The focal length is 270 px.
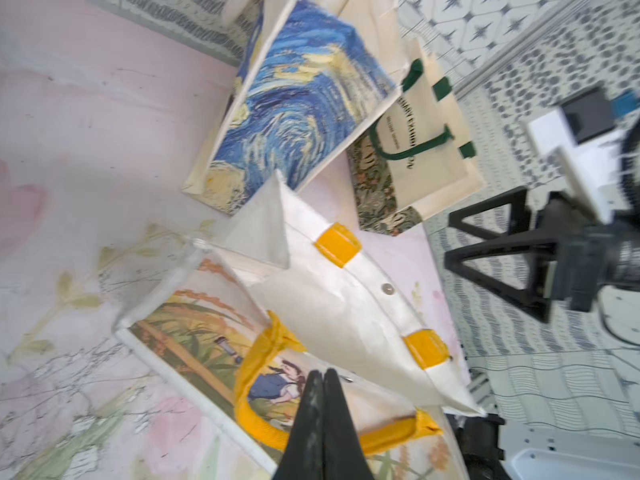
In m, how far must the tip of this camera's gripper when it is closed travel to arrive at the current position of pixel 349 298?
0.19

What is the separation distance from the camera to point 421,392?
29.7 centimetres

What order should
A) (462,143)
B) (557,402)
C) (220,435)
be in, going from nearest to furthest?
(220,435), (462,143), (557,402)

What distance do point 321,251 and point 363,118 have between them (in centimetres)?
14.2

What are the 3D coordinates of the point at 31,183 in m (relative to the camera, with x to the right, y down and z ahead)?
(-0.324, -0.060, 0.303)

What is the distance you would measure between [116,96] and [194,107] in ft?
0.35

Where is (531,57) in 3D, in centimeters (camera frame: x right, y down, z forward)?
(53.2, -43.1, 66.0)

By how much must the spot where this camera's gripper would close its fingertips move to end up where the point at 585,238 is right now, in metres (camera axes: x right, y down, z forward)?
(0.177, -0.049, 0.082)

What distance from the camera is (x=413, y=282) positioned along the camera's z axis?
2.222 ft

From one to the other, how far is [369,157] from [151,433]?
60.5 cm

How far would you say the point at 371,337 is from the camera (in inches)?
11.72

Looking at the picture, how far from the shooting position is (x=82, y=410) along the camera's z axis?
27.2 cm

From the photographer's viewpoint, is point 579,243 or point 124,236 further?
point 124,236

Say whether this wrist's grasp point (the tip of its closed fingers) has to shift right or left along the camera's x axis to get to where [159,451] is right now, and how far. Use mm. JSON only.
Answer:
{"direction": "left", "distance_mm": 174}

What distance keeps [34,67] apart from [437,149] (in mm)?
609

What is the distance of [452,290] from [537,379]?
0.872 feet

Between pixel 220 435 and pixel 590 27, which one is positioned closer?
pixel 220 435

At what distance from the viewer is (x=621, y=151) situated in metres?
0.19

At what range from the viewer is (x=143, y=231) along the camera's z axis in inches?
13.94

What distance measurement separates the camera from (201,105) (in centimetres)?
47.1

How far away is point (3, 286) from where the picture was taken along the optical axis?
0.874 feet

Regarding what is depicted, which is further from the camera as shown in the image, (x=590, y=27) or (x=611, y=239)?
(x=590, y=27)

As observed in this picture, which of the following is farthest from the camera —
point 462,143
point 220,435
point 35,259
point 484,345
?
point 484,345

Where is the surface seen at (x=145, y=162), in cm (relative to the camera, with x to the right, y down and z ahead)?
(-24.8, -10.4, 38.4)

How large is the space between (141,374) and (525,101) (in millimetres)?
935

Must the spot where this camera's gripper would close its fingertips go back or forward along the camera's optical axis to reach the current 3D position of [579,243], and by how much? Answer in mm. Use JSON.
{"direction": "forward", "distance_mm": 76}

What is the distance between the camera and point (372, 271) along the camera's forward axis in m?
0.27
